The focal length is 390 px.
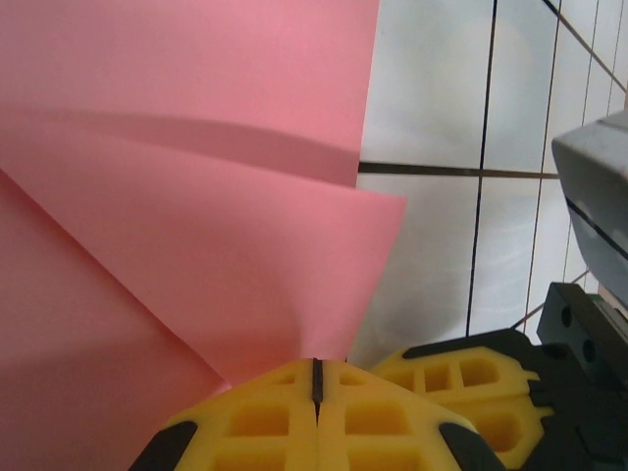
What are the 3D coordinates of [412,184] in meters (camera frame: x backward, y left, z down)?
(-0.147, -0.038, -0.020)

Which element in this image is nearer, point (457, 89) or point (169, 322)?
point (169, 322)

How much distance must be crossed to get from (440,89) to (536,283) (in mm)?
197

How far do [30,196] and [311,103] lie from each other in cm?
6.9

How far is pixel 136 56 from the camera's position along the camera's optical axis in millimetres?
73

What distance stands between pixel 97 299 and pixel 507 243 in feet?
0.72

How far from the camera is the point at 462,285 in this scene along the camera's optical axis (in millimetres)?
190

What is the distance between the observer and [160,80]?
3.01 inches

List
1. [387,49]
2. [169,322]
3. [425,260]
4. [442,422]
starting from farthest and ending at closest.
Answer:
[425,260] → [387,49] → [169,322] → [442,422]

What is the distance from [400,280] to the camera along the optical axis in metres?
0.15

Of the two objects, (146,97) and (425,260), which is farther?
(425,260)

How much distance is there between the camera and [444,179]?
0.537ft

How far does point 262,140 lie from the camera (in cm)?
9.6

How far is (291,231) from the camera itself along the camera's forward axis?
0.349 ft

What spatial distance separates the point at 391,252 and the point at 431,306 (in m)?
0.04

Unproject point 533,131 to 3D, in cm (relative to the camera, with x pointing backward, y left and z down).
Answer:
(-23.6, -13.5, -6.5)

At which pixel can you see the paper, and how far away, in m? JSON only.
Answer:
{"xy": [245, 255], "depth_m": 0.096}

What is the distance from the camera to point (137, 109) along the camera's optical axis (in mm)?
74
